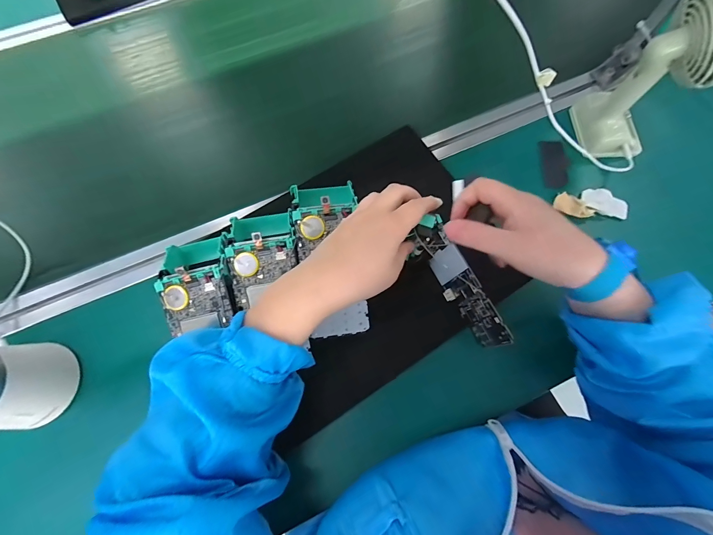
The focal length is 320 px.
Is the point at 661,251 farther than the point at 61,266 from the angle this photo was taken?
No

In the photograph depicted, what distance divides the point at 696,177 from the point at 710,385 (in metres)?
0.57

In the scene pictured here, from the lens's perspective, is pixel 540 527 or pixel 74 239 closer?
pixel 540 527

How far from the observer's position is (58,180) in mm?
1242

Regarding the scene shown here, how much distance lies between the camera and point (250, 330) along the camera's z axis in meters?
0.25

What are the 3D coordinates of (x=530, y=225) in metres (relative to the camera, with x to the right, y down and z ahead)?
(0.141, -0.034, 0.264)

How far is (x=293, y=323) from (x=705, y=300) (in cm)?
32.8

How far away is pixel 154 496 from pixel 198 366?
0.09 meters

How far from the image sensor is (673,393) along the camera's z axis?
10.30 inches

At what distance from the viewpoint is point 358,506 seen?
0.755 ft

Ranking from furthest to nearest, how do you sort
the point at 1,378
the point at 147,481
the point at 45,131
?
the point at 45,131 > the point at 1,378 > the point at 147,481

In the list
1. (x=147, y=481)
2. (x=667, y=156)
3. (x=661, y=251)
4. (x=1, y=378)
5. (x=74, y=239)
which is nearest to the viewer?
(x=147, y=481)

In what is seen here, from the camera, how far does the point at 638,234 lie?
2.556 ft

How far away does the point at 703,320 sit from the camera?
0.26 m

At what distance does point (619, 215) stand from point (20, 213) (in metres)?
1.73

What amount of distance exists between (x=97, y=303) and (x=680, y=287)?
1.12 meters

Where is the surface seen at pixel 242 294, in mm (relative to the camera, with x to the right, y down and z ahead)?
(-117, 28, 331)

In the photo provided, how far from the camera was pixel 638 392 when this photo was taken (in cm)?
27.5

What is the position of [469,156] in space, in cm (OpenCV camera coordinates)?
(17.7, -17.4, 50.8)

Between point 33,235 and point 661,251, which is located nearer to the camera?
point 661,251

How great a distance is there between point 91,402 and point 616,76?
131.2cm

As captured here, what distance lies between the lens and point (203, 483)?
239 mm

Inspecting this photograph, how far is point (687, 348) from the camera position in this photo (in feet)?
0.80
